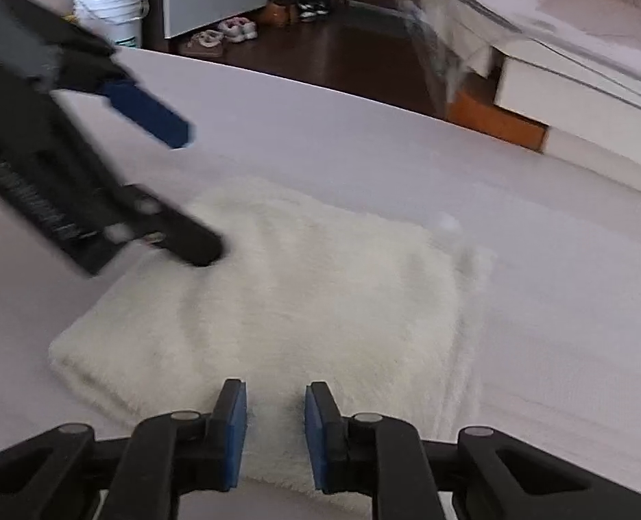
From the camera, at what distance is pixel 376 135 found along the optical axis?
1.161ft

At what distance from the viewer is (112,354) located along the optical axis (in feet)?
0.559

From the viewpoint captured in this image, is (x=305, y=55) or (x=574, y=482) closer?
(x=574, y=482)

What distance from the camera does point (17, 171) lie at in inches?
5.31

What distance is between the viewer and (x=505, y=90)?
348 mm

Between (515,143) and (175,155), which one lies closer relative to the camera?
(175,155)

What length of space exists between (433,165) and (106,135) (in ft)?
0.728

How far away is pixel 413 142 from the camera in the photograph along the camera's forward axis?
0.354 m

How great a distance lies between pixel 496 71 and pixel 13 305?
1.171 feet

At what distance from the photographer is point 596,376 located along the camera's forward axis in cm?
20.3

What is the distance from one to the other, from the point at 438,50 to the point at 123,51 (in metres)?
0.308

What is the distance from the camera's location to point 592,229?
0.974 feet

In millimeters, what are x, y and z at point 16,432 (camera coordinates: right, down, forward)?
(-107, 61, 150)

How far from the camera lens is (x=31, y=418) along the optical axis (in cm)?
15.6

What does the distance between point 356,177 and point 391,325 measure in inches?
5.27

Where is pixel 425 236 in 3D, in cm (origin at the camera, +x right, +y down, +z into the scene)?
(5.0, -1.1, 23.9)

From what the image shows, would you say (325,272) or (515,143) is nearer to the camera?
(325,272)

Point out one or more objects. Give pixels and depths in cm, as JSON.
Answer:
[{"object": "white bucket", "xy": [112, 9], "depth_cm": 176.1}]
